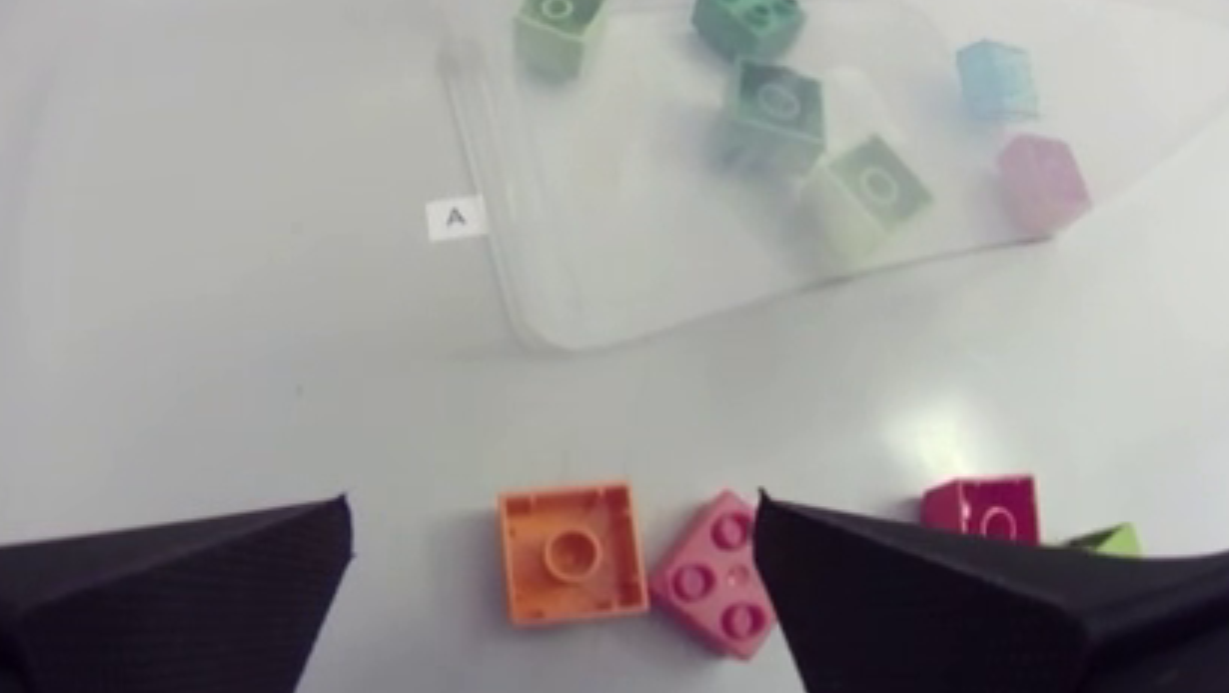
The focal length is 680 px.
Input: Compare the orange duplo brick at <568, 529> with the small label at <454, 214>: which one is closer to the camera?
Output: The orange duplo brick
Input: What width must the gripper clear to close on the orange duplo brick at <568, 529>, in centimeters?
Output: About 3.1cm
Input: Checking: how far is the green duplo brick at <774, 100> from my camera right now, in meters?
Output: About 0.202m
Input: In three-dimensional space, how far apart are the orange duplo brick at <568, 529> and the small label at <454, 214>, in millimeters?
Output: About 105mm
